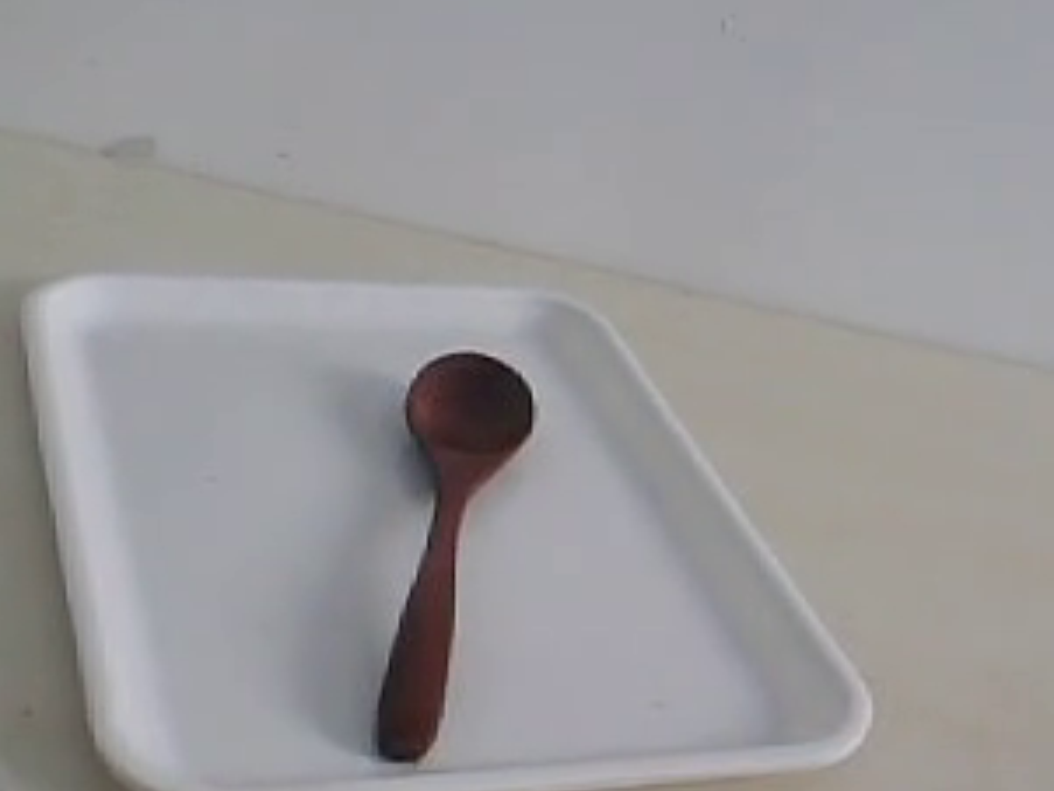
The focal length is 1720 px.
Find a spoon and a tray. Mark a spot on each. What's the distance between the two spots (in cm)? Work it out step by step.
Spoon: at (470, 407), depth ≈ 51.9 cm
Tray: at (236, 477), depth ≈ 49.5 cm
Offset in the image plane ≈ 6.9 cm
Depth offset = 51.9 − 49.5 = 2.4 cm
Distance = √(offset in the image plane² + depth offset²) = √(6.9² + 2.4²) = 7.3 cm
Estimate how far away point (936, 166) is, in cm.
62.9
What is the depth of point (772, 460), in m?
0.573
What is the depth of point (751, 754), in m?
0.424
